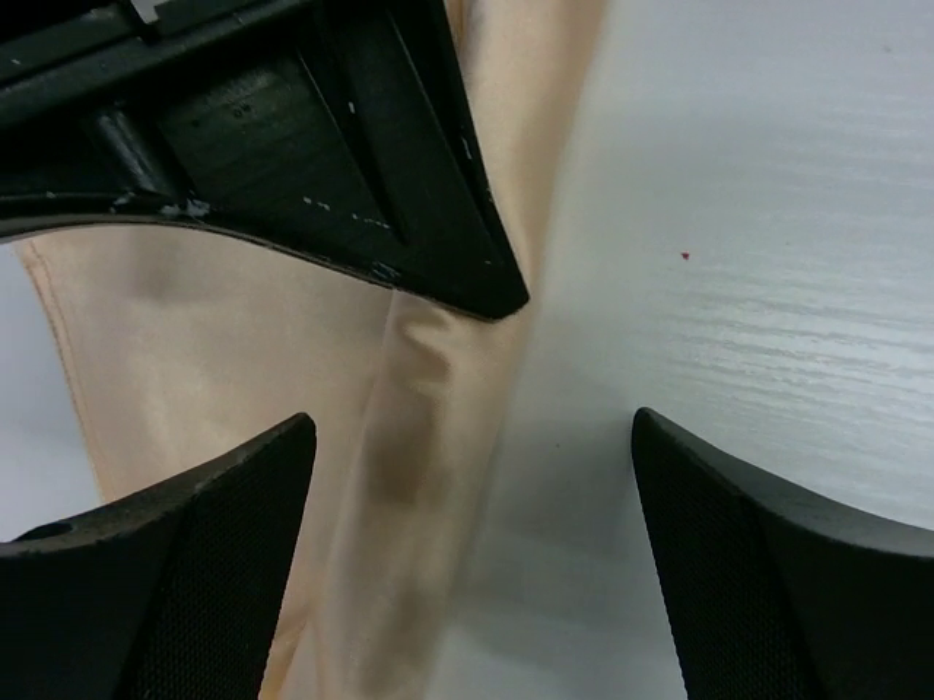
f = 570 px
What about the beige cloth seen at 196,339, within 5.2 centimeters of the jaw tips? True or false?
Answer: false
